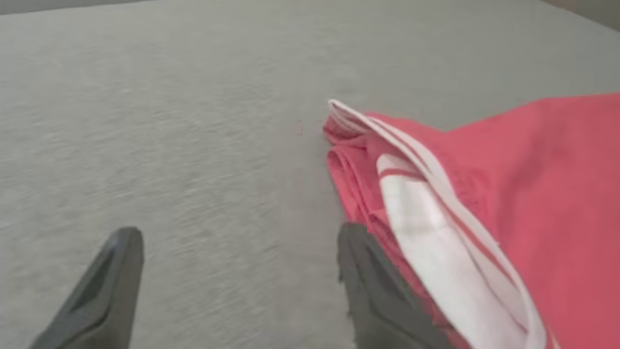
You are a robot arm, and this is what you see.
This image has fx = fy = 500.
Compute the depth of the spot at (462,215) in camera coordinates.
I'd say 6.2 inches.
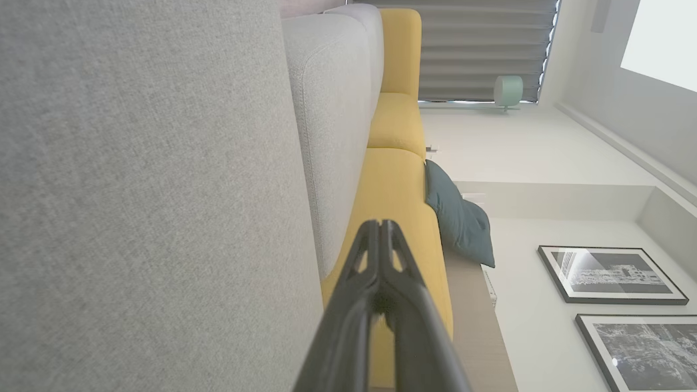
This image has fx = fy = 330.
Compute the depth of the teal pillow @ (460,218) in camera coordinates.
I'd say 53.5 inches.
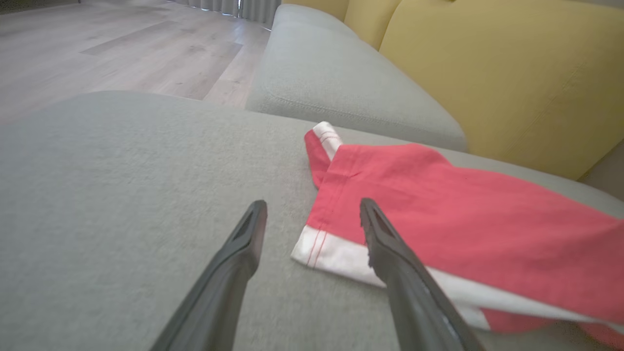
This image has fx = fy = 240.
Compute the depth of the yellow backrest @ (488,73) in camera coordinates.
I'd say 24.3 inches.
